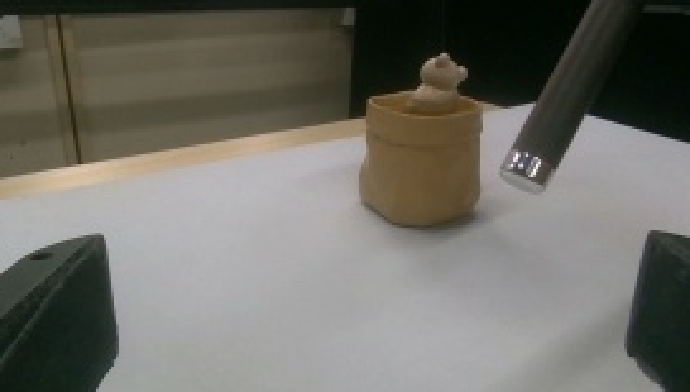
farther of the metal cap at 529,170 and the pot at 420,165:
the pot
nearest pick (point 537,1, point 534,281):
point 534,281
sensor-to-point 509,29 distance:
1.190 meters
